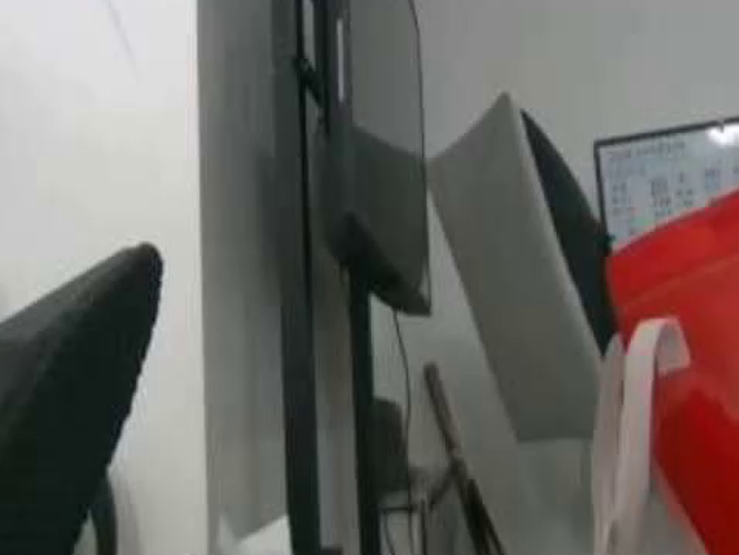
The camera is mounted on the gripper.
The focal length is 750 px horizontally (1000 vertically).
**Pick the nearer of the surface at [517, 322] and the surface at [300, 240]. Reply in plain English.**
The surface at [300, 240] is closer.

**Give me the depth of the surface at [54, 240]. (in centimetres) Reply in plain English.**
About 108.6 cm.

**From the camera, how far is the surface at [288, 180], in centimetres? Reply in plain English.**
I'd say 117.2 cm.

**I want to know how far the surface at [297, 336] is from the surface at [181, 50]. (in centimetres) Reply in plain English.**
Estimated: 35.4 cm.

